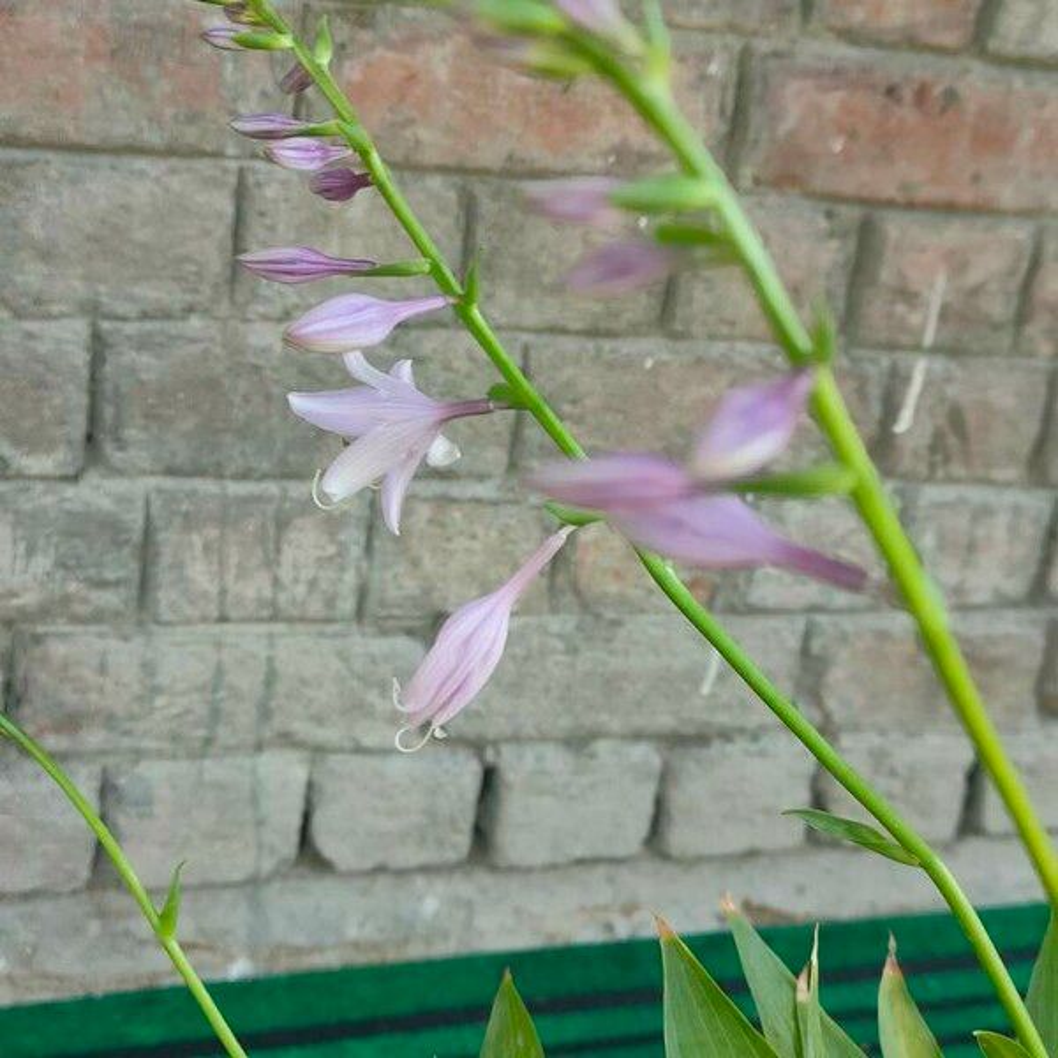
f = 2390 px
<question>what length is the purple hosta flower @ (466, 653)
In centimeters, please.</question>
<answer>5.3 cm</answer>
<question>For the purple hosta flower @ (466, 653) and the hosta flower @ (693, 489), which is farther from the camera?</question>
<answer>the purple hosta flower</answer>
<question>How much does the hosta flower @ (693, 489) measure along its longest side (centimeters)?</question>
<answer>4.9 cm</answer>
